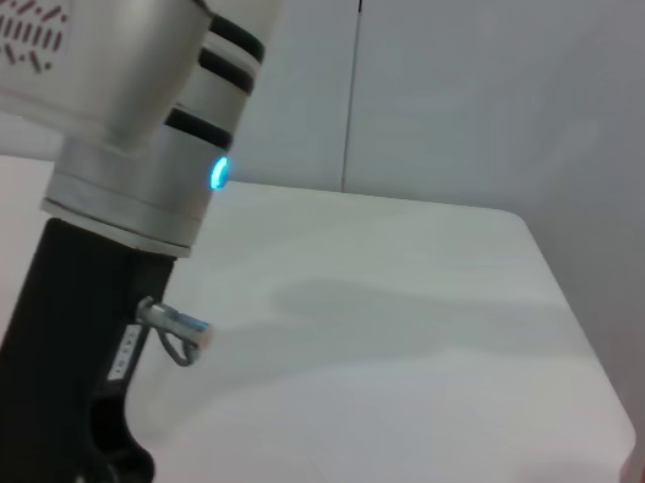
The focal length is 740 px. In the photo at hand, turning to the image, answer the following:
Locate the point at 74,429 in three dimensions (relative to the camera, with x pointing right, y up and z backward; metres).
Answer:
(-0.086, -0.065, -0.257)

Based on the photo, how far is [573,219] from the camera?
0.821 m

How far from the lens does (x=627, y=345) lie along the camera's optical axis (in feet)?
2.874

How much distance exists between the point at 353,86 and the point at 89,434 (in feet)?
1.908

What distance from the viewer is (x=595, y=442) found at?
439mm

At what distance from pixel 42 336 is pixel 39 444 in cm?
3.8

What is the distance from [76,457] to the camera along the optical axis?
25.7 centimetres

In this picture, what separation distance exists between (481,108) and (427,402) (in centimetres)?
41.4

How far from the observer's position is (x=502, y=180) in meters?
0.809

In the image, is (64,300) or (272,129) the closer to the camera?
(64,300)

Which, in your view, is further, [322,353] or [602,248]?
[602,248]

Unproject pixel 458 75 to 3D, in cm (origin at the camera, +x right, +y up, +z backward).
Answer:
(13.8, 17.0, -77.1)

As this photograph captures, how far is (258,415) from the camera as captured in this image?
42.6 centimetres

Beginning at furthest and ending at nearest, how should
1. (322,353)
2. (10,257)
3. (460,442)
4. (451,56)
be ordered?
(451,56), (10,257), (322,353), (460,442)

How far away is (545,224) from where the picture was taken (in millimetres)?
826

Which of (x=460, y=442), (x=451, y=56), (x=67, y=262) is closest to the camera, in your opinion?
(x=67, y=262)

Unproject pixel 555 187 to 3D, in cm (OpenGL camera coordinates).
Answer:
(24.6, 5.7, -80.9)

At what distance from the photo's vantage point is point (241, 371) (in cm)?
46.7

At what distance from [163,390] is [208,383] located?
1.10 inches

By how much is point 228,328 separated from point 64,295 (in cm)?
26.6

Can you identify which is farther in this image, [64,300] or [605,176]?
[605,176]

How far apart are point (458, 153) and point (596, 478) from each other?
1.479 feet

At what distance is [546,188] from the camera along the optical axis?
811mm
